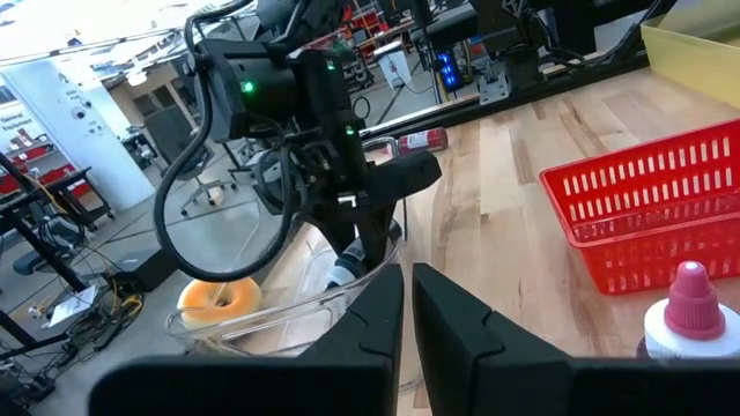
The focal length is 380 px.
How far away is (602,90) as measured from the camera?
1.826ft

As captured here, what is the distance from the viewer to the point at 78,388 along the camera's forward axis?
6.884 feet

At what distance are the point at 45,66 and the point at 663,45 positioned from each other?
497.2cm

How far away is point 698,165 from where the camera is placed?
28.9 cm

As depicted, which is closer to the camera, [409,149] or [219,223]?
[409,149]

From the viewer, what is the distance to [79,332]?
254.7 cm

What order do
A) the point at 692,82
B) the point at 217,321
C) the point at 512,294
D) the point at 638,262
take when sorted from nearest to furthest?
the point at 638,262
the point at 512,294
the point at 217,321
the point at 692,82

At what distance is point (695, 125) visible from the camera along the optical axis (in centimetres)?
38.8

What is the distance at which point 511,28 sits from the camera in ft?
1.913

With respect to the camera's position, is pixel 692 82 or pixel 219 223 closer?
pixel 692 82

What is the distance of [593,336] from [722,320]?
0.117 metres

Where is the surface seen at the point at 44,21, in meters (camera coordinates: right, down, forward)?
(-3.260, -1.883, 3.683)

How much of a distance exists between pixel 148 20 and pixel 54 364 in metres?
3.606

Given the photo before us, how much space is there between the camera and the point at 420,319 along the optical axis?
0.092 m

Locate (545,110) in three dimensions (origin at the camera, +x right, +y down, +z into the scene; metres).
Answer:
(0.269, -0.158, 0.582)

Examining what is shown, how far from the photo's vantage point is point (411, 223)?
0.448 meters

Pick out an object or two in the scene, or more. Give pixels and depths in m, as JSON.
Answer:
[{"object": "pink cap", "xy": [683, 319], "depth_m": 0.131}]

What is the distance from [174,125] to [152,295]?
1.981 metres
